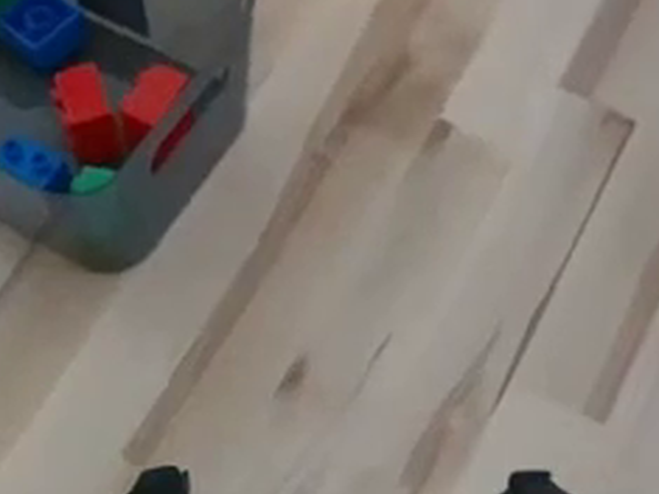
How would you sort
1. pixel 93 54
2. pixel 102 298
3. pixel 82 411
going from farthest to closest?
pixel 93 54, pixel 102 298, pixel 82 411

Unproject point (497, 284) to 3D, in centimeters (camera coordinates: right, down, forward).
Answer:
(7.6, 1.8, 42.3)

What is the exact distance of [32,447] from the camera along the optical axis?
0.38 metres

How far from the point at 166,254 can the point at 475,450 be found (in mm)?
168

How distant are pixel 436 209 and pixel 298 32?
12.7cm

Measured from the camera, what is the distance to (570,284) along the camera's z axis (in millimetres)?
423

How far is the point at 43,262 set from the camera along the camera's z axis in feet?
1.40

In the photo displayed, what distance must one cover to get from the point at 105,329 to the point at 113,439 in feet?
0.17

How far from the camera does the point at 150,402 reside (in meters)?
0.39

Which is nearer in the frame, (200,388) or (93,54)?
(200,388)

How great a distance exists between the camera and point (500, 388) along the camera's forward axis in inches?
15.67

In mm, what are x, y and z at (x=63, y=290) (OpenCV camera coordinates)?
(-125, 20, 419)

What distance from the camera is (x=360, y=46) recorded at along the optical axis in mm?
490

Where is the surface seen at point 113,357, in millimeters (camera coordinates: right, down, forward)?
(-98, 50, 403)

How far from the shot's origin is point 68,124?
1.394 feet

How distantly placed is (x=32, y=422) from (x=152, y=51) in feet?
0.68

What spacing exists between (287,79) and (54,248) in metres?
0.15

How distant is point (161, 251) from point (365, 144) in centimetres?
11.4

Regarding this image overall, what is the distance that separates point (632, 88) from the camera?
0.48 metres

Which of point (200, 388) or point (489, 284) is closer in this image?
point (200, 388)

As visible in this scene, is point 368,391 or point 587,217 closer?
point 368,391

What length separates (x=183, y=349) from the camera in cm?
40.5

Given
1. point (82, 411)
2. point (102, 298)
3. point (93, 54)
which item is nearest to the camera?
point (82, 411)
